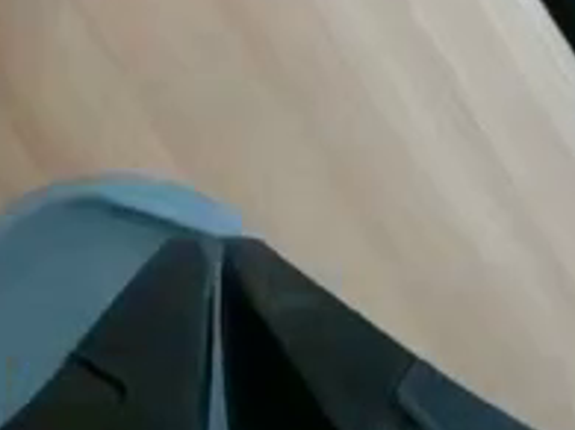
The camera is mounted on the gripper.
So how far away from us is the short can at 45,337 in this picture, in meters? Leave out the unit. 0.196
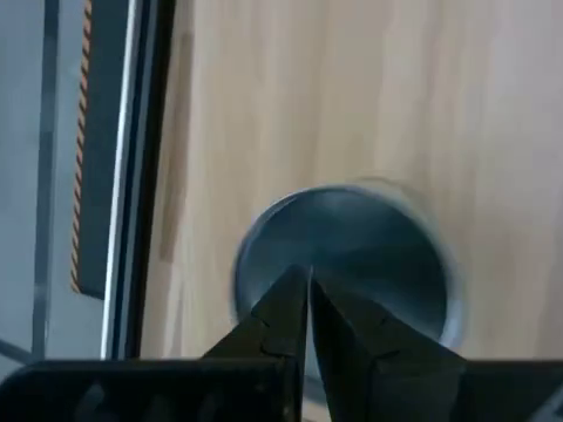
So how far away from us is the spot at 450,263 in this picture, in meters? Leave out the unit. 0.191
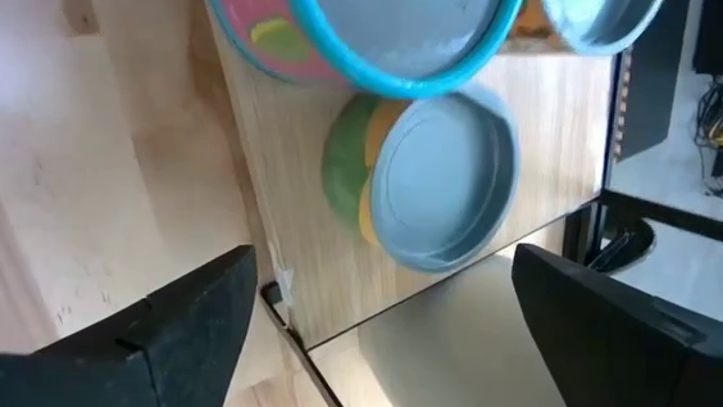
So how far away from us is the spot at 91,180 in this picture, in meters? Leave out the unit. 0.154
